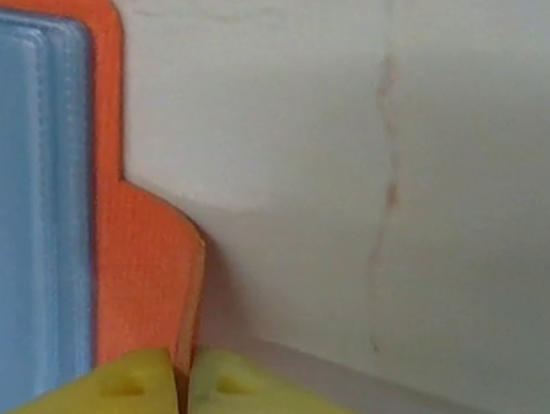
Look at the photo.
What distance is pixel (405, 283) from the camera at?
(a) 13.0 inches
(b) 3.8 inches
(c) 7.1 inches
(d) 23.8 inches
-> b
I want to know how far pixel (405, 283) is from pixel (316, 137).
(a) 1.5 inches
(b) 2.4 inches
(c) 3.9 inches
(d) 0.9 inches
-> d
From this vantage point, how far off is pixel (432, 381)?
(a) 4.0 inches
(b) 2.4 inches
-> a
